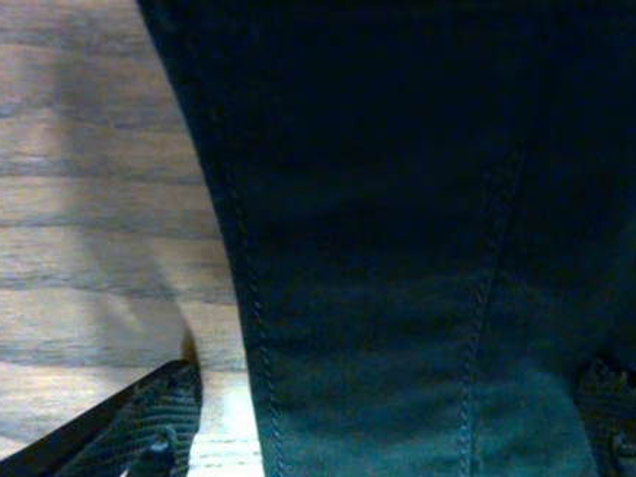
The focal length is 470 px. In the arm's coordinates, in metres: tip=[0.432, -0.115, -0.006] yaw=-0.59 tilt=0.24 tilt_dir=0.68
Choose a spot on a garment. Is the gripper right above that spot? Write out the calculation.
Garment: at (524, 156)
Where the gripper would land: (385, 383)
Gap right in the picture ~ 0.025 m
Gap up in the picture ~ 0.045 m
Picture right, in the arm's axes = (cos(yaw), sin(yaw)) = (cos(-0.59), sin(-0.59)) = (0.831, -0.556)
Picture up, in the arm's axes = (-sin(yaw), cos(yaw)) = (0.556, 0.831)
Move = gap right * picture right + gap up * picture up = 0.025 * (0.831, -0.556) + 0.045 * (0.556, 0.831) = (0.046, 0.023) m
Target = tip + move = (0.432, -0.115) + (0.046, 0.023) = (0.478, -0.092) m
Length of the move = sqrt(0.046**2 + 0.023**2) = 0.051 m
Lined up (within 0.02 m)? 0.051 >= 0.02, so no
